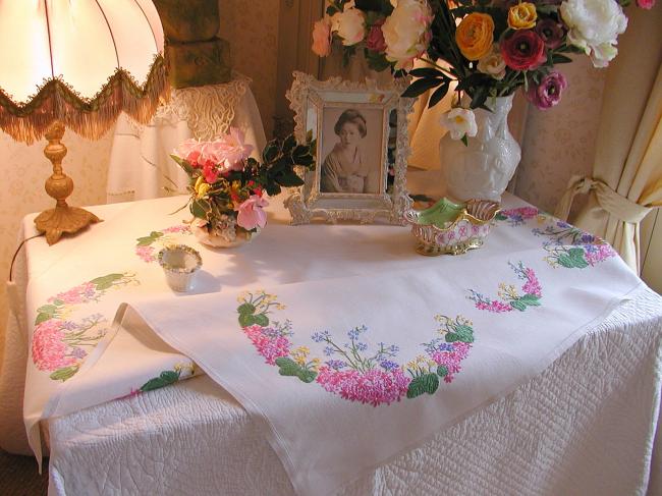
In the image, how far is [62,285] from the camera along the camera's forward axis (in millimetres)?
1051

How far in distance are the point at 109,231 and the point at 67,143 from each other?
0.75 metres

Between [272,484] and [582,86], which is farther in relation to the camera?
[582,86]

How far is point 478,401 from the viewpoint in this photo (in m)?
0.92

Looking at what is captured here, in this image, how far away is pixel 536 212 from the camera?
4.55 ft

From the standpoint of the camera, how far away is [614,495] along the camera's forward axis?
46.4 inches

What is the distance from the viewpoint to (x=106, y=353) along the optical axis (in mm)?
864

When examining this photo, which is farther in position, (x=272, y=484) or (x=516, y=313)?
(x=516, y=313)

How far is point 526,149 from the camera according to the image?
1.62m

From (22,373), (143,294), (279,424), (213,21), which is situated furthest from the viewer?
(213,21)

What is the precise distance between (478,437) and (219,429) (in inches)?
15.5

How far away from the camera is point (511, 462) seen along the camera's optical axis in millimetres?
1026

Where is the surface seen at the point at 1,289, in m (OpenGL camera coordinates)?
(-0.94, -0.12, -1.88)

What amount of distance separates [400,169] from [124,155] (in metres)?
0.88

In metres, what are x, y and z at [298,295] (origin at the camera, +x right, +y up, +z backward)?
(-0.05, -0.07, -1.01)

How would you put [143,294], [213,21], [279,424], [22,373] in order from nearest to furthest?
[279,424] → [143,294] → [22,373] → [213,21]

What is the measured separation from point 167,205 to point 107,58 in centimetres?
38

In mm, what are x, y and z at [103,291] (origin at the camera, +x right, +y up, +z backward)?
(-358, -69, -1035)

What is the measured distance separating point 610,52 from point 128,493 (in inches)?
39.0

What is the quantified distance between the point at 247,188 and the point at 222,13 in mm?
1154

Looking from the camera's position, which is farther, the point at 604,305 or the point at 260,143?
the point at 260,143

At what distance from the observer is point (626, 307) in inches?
42.4

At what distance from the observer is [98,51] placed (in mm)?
1047
